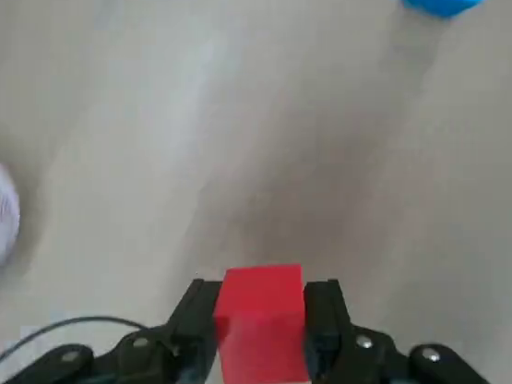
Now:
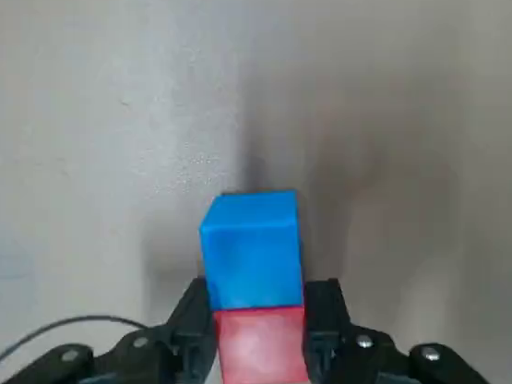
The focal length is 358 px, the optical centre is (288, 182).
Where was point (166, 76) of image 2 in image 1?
out of view
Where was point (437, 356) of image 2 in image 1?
on the gripper
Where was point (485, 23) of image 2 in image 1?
out of view
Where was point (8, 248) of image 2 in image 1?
out of view
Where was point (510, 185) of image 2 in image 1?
out of view
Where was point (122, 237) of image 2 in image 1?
out of view
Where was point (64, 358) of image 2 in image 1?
on the gripper
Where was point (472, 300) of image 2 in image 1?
out of view
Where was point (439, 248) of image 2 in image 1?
out of view
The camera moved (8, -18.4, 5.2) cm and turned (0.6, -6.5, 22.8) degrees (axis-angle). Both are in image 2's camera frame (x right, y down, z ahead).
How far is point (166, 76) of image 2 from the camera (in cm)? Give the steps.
In image 1: out of view, so can't triangulate
Depth ≈ 15.2 cm
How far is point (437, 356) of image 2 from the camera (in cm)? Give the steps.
In image 1: it moves with the camera, so can't triangulate
Depth ≈ 9.4 cm
